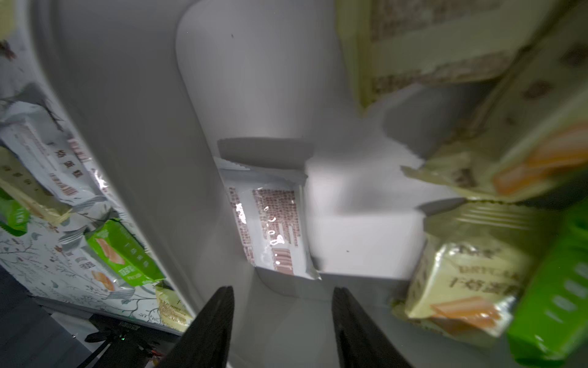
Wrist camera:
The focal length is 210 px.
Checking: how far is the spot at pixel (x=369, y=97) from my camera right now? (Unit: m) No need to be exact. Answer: 0.07 m from the camera.
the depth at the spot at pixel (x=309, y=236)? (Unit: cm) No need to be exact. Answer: Roughly 13 cm.
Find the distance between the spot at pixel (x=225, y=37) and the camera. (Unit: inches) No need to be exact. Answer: That's 4 in.
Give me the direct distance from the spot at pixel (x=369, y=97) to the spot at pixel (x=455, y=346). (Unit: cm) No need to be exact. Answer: Looks like 14 cm.
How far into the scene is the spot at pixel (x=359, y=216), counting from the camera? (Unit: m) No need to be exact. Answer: It's 0.11 m away.
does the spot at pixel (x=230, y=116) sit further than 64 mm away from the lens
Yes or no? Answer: yes
